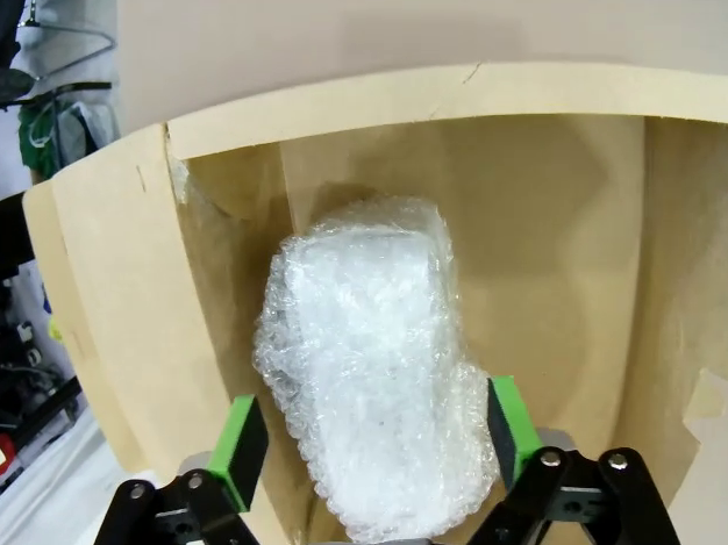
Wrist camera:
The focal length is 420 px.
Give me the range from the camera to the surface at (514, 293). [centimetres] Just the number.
20.2
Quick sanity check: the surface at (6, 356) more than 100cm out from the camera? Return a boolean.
true
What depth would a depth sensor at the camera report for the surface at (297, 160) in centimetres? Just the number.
19.7
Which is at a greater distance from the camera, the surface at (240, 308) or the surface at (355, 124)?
surface at (240, 308)
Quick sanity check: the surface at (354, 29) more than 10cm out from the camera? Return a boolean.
true
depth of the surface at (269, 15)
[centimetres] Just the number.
18.0
